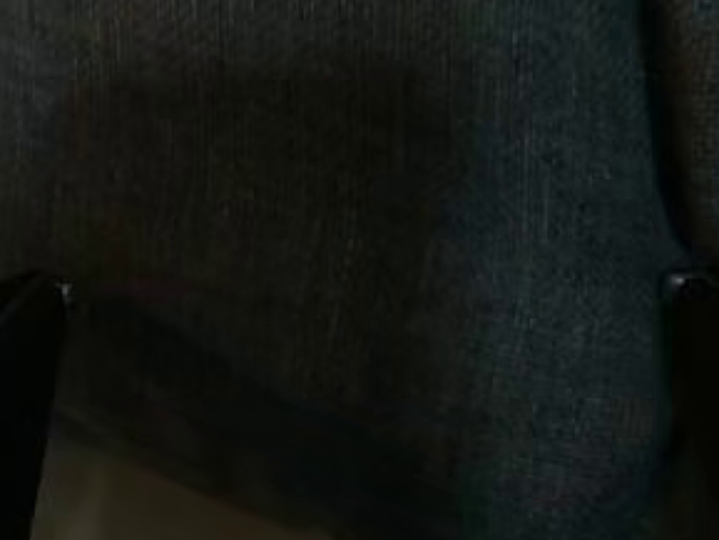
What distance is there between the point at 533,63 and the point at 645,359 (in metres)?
0.034

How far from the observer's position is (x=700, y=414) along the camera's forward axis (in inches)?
4.22

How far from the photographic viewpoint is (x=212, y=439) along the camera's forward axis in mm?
119

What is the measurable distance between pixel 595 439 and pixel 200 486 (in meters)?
0.049

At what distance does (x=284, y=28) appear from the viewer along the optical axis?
0.103 m

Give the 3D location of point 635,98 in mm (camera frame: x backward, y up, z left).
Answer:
(-109, 18, -29)

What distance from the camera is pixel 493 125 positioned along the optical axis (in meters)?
0.103

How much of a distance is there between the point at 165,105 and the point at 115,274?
2.0 cm

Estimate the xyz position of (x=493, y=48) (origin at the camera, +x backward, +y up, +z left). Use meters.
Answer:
(-0.102, 0.022, -0.013)

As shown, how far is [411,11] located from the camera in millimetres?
101

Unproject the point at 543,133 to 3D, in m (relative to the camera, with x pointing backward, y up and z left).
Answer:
(-0.104, 0.014, -0.019)

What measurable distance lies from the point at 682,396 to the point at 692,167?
24mm

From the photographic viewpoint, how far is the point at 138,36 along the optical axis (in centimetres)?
10.5

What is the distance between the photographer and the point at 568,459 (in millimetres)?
108

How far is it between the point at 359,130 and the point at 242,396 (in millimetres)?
33

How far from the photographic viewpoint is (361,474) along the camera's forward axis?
115 millimetres

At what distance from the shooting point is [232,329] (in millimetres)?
111
